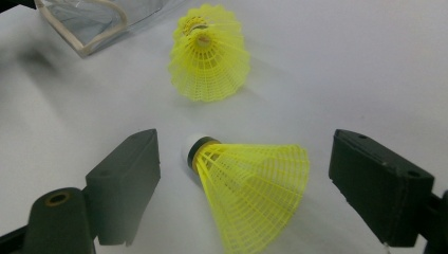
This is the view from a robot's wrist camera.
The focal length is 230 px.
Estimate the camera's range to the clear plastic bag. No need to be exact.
32cm, roughly.
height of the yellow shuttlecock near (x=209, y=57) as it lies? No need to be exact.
It's 5cm tall.
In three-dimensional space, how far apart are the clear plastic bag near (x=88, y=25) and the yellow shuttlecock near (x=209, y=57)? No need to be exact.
I'd say 21cm.
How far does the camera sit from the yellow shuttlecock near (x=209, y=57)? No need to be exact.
Close to 22cm.
